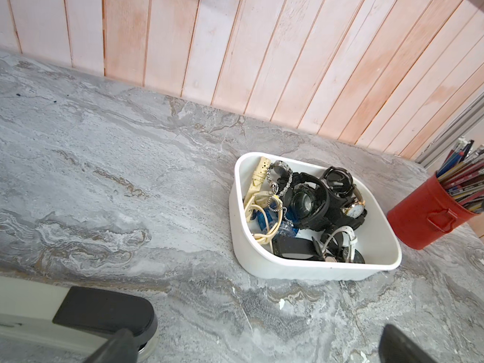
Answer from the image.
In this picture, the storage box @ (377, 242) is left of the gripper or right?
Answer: right
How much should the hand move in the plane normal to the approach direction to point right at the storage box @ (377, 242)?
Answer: right by 18.1 cm / down by 13.7 cm
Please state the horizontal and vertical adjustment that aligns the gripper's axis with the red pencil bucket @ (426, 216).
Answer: right by 29.3 cm / down by 13.2 cm
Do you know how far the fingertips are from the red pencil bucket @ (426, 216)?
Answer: 44.3 cm
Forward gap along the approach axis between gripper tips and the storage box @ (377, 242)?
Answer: 24.1 cm
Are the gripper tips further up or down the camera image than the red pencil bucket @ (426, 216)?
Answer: down
